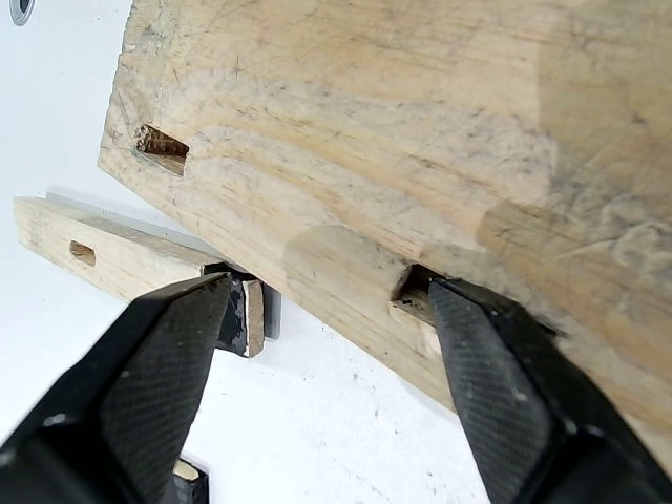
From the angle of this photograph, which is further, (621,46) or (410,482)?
(410,482)

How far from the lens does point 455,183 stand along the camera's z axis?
0.090 metres

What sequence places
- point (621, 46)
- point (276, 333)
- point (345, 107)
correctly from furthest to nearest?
point (276, 333) > point (345, 107) > point (621, 46)

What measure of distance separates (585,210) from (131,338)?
4.13 inches

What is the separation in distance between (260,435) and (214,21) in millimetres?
177

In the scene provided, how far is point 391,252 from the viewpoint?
101mm

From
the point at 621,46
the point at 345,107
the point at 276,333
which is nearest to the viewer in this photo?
the point at 621,46

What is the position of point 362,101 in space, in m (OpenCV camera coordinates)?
(0.008, -0.052, 0.098)

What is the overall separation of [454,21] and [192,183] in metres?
0.109

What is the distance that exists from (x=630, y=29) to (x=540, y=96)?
0.022 m

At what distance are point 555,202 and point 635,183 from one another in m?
0.016

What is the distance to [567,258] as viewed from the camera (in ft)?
0.263

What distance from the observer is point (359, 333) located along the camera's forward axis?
0.364ft

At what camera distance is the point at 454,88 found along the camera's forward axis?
87mm

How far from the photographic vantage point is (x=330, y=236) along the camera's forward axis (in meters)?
0.110

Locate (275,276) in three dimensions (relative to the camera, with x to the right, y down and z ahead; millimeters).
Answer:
(-24, 3, 122)

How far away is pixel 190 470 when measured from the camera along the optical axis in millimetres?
174

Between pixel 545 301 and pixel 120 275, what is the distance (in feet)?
0.624

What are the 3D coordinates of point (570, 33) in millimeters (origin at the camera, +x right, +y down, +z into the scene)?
(55, -56, 75)

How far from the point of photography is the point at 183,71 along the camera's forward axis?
131 millimetres

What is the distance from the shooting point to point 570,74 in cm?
7.6

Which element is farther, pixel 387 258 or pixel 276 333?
pixel 276 333

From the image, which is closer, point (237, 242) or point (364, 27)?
point (364, 27)
